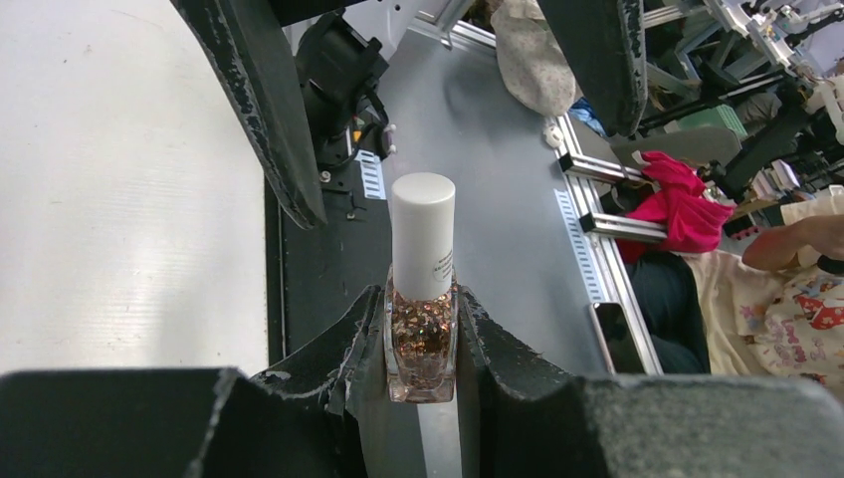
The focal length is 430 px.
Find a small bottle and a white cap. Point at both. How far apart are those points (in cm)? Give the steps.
Small bottle: at (420, 303), depth: about 11.7 cm
White cap: at (423, 189), depth: about 10.5 cm
Offset across the image: about 2.9 cm
Depth offset = 11.7 - 10.5 = 1.2 cm
Total distance = sqrt(offset across the image^2 + depth offset^2) = sqrt(2.9^2 + 1.2^2) = 3.1 cm
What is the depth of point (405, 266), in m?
0.11
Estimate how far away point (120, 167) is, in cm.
39.6
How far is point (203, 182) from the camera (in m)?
0.43
